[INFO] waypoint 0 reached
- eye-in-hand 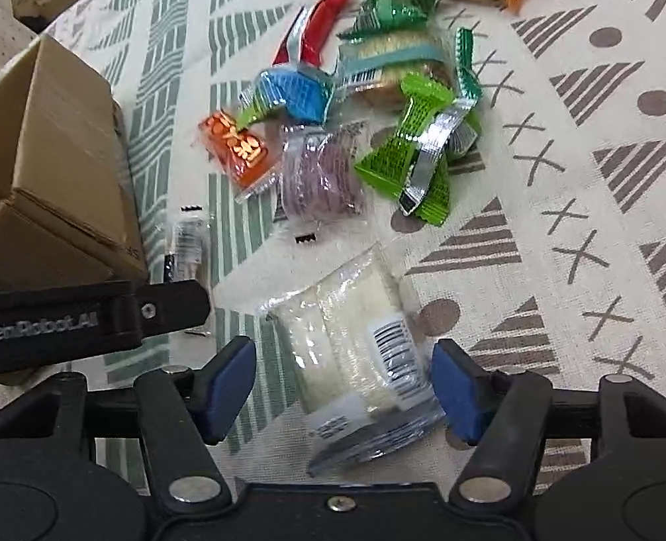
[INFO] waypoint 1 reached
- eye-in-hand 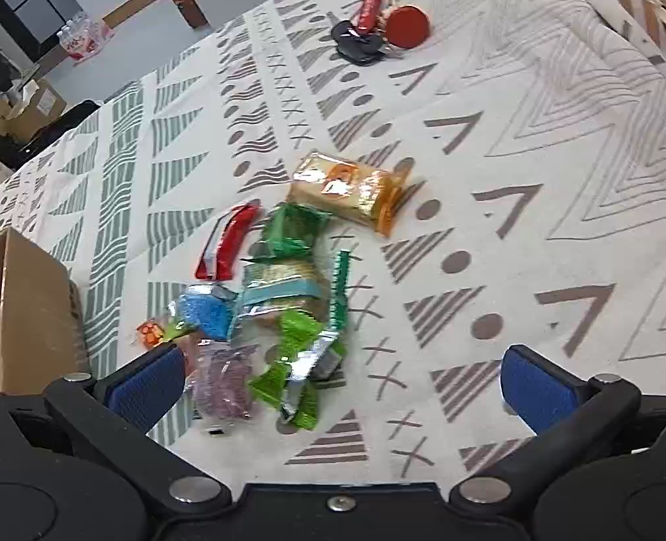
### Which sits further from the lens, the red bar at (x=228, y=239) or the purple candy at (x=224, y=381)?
red bar

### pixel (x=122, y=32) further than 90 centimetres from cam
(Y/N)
Y

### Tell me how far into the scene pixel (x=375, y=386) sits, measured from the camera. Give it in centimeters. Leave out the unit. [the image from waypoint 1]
26.8

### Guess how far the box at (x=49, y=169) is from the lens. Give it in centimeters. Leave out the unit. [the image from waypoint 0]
22.0

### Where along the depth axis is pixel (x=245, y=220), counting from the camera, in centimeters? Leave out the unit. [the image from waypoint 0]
25.3

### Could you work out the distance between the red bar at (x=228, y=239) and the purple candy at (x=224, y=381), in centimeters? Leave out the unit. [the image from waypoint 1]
12.3

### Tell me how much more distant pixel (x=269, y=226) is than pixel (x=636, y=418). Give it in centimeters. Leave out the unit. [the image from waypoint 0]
16.7

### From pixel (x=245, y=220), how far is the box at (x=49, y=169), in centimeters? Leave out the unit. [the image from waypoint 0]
10.8

